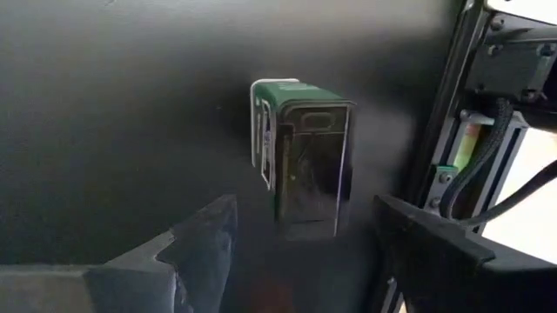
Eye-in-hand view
Q1. Which is the more distant of pixel (494, 106) and pixel (42, 227)?
A1. Pixel (42, 227)

Q2. How much greater is the camera distance to pixel (345, 238) than to pixel (90, 194)? (Unit: centimetres)
A2. ~6.1 cm

Q3. hey which is further back, pixel (78, 189) or pixel (466, 204)
A3. Pixel (466, 204)

Q4. What's the distance between pixel (78, 189) and pixel (345, 238)? (Unit: centimetres)
A4. ~20.0 cm

Q5. Compute the depth of pixel (397, 144) in camera coordinates. (Unit: centimetres)
A5. ~21.8 cm

Q6. What's the distance between pixel (90, 194) and pixel (466, 204)? (Unit: centimetres)
A6. ~29.5 cm

